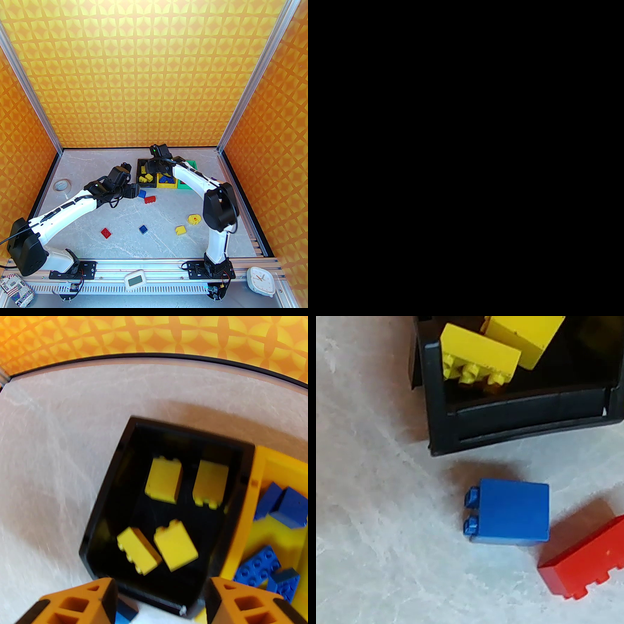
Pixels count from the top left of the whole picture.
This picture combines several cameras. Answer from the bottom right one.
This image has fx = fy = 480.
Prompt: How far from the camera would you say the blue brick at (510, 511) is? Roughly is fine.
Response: Its depth is about 25 centimeters.

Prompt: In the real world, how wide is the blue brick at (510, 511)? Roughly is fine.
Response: Around 3 centimeters, I'd say.

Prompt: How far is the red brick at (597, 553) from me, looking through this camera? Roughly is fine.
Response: 26 centimeters.

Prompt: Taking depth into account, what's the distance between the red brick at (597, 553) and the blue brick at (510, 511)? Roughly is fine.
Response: Around 5 centimeters, point to point.

